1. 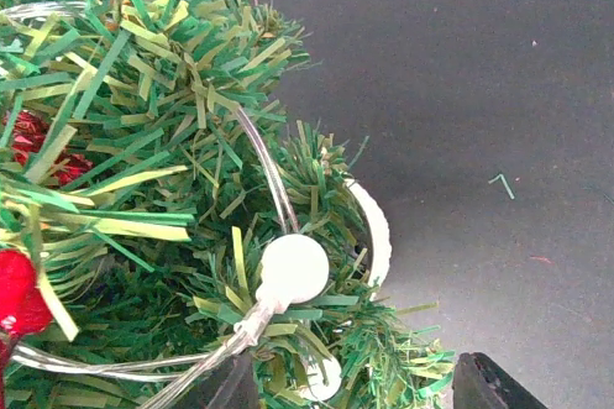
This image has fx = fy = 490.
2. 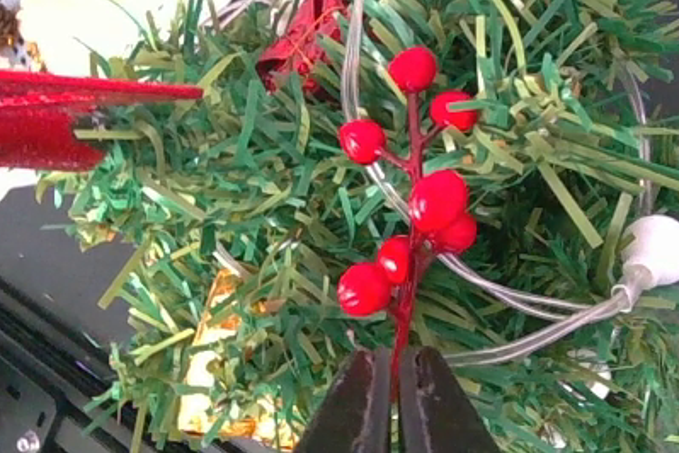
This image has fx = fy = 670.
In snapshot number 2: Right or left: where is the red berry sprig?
right
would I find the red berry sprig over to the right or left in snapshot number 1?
left
